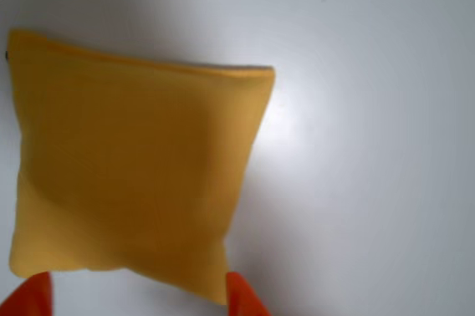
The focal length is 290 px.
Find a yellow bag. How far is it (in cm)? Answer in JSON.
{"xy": [133, 170], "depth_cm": 15.4}
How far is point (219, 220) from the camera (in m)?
0.165
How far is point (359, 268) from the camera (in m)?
0.189
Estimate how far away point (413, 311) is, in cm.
21.0
